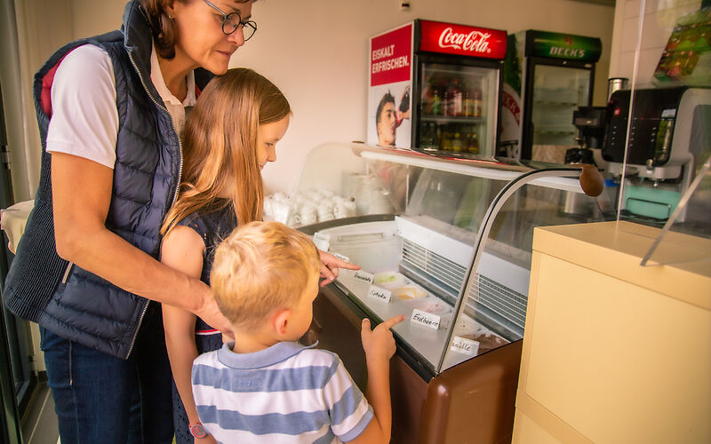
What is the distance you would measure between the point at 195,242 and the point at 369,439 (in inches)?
25.8

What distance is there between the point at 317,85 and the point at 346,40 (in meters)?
0.55

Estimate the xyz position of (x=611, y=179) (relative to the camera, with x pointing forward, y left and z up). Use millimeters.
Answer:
(2969, -1766, 292)

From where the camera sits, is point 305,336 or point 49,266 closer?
point 49,266

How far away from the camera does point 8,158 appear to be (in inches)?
95.3

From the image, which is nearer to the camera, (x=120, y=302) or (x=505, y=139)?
(x=120, y=302)

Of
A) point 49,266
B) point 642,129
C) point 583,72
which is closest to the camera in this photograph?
point 49,266

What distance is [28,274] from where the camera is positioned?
1096 mm

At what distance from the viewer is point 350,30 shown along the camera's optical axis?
429 centimetres

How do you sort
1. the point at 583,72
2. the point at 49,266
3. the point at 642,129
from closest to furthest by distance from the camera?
the point at 49,266 → the point at 642,129 → the point at 583,72

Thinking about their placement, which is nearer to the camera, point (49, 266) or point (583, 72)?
point (49, 266)

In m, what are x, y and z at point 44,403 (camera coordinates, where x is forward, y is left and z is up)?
(2.60, 1.88, -1.10)

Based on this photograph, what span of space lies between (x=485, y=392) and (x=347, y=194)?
1.41 m

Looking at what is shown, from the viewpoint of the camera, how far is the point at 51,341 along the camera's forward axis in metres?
1.14

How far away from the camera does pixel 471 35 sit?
402 cm

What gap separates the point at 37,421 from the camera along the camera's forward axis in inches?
96.5

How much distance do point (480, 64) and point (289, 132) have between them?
1.97 meters

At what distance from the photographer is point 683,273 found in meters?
0.73

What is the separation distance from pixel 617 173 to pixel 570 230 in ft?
9.02

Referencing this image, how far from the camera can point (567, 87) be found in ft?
17.0

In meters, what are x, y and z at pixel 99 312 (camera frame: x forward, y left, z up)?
(1.10, 0.66, -0.23)

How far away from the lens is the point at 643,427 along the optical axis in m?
0.83

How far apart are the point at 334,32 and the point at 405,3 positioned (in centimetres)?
83
